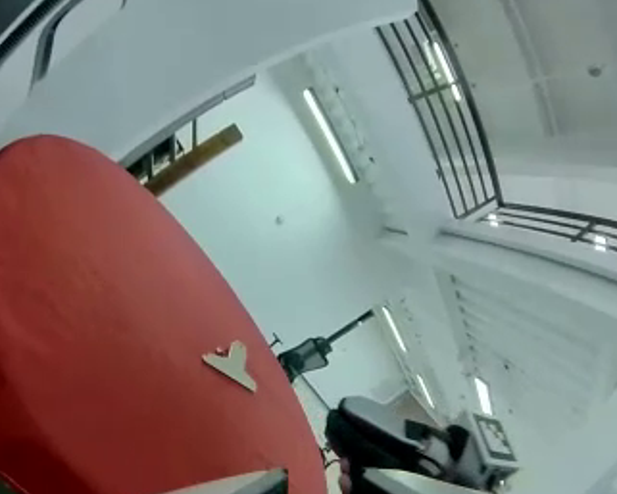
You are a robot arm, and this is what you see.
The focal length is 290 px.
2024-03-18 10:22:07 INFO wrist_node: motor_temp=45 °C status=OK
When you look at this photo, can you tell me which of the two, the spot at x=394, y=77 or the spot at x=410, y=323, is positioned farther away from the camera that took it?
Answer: spot at x=410, y=323
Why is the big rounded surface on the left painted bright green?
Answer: It isn't green; the big rounded surface on the left is red.
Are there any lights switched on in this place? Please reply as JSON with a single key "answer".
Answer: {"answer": "yes"}
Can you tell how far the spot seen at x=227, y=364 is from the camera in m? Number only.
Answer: 0.54
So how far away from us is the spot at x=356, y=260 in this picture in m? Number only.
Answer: 4.47
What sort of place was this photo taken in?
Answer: It looks like the inside of a large, white-walled building with a high ceiling and railings on an upper level.
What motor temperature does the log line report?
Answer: 45 °C
